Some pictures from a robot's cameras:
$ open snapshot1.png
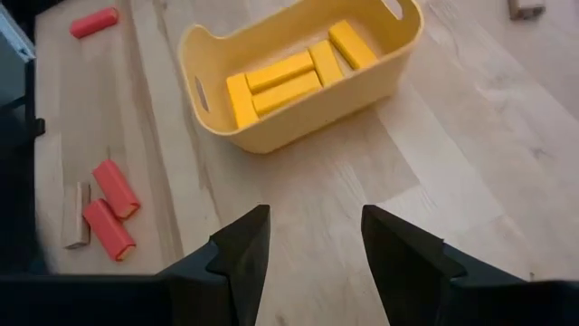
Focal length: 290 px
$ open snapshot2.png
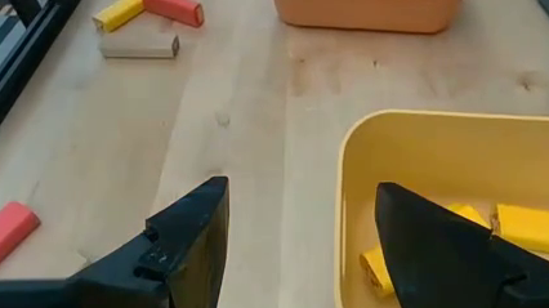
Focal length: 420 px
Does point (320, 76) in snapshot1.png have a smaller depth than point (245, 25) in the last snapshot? yes
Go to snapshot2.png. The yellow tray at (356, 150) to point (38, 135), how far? 279mm
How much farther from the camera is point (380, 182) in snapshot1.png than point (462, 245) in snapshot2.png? 195mm
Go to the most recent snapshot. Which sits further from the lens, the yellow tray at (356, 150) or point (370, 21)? point (370, 21)
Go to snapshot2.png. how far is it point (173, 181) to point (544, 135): 251mm
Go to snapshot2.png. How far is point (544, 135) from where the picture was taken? 240mm
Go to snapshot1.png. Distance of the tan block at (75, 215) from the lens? 326mm
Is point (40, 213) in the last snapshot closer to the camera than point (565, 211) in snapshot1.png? no
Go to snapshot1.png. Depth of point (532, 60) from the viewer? 272mm
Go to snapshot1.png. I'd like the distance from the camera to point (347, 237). 257mm
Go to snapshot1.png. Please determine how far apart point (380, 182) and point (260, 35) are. 204mm
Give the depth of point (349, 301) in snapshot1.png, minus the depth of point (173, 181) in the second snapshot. -84mm
